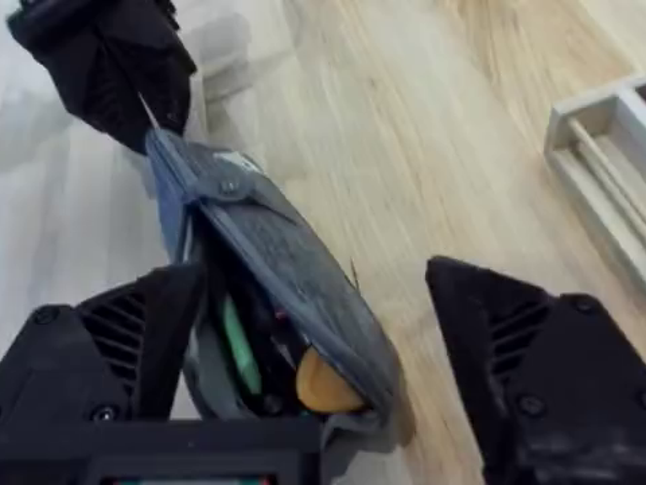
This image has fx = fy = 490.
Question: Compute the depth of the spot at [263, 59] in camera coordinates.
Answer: about 449 millimetres

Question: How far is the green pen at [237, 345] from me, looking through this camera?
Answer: about 257 millimetres

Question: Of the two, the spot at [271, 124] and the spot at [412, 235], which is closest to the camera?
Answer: the spot at [412, 235]

